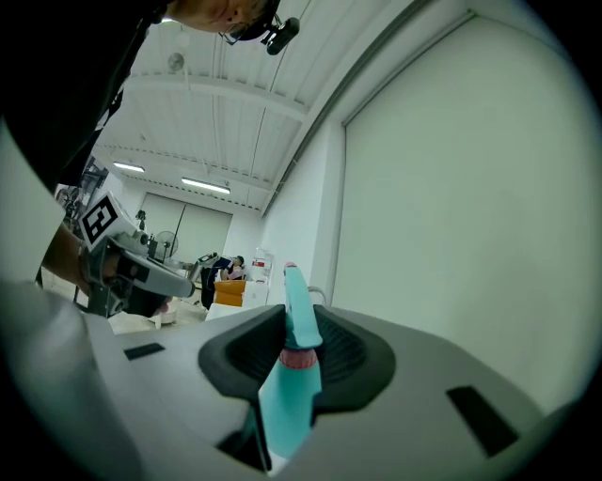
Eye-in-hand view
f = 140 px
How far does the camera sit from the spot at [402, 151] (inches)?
21.9 inches from the camera.

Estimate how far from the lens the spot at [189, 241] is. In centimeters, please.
I'd say 355.3 centimeters.

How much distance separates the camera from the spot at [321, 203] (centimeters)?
That's 90.9 centimeters.

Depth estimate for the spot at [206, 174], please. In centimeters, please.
239.9 centimeters from the camera.

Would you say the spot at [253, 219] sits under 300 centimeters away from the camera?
no

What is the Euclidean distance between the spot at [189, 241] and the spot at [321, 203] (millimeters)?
Around 4376 millimeters.

